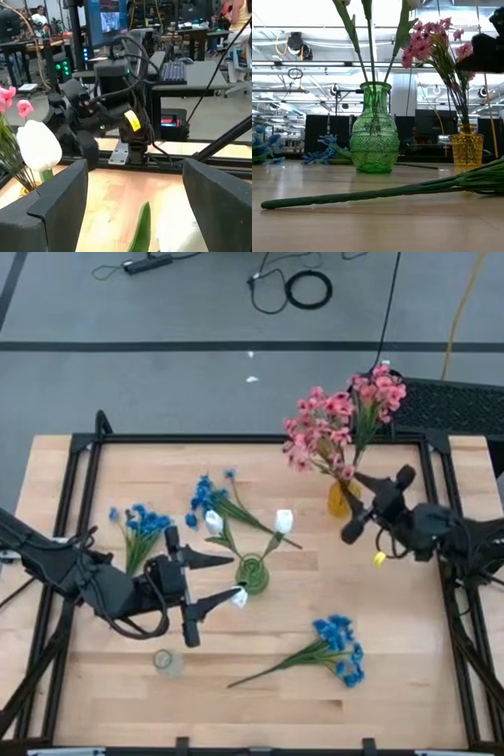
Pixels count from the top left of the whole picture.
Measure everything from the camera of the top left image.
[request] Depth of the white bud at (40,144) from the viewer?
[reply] About 212 millimeters.
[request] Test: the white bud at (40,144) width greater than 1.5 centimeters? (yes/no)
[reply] Yes.
